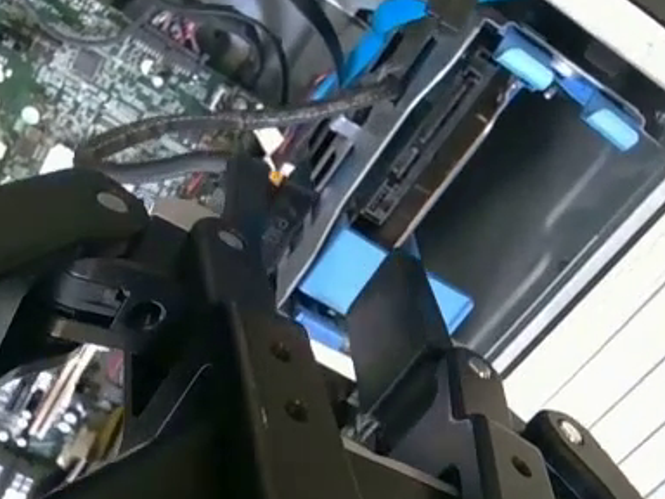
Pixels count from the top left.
Q1. Work out how far the disk at <442, 142> is from the camera's viewpoint. Say it as you would aloud.
A1. twenty-one centimetres

Q2. Work out how far the spot at <376, 106> is from the camera's viewpoint. Say it as you would aloud.
A2. twenty-five centimetres

Q3. Work out how far the spot at <194, 64> is from the camera's viewpoint. Say it as you would aloud.
A3. thirty-two centimetres

Q4. Work out how far the spot at <71, 321> is from the camera's viewpoint. Say it as you would aloud.
A4. ten centimetres

Q5. Work out how far the spot at <2, 278> is from the camera's viewpoint. Say it as you would aloud.
A5. eight centimetres

Q6. Work out how far the spot at <520, 222> is from the camera's viewpoint. Say it as you would aloud.
A6. twenty-six centimetres

Q7. Report the depth value at the spot at <359, 4>. Say it as you would aloud.
A7. twenty-four centimetres

